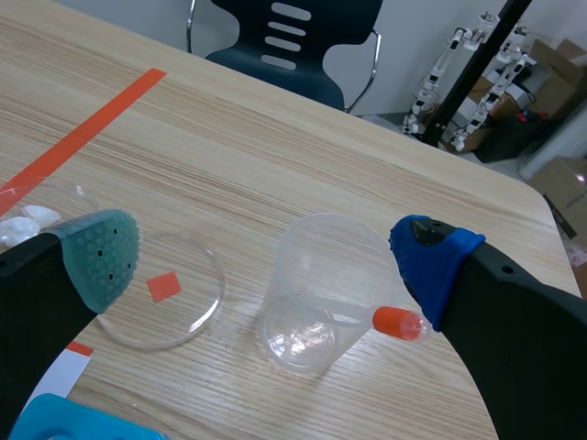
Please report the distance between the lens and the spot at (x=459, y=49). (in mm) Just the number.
1435
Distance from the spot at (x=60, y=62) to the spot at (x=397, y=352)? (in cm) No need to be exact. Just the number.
46
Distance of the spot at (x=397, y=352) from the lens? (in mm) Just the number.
293
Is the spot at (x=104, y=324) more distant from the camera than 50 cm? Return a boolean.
false
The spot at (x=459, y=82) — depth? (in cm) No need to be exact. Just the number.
147
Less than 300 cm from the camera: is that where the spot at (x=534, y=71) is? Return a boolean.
true
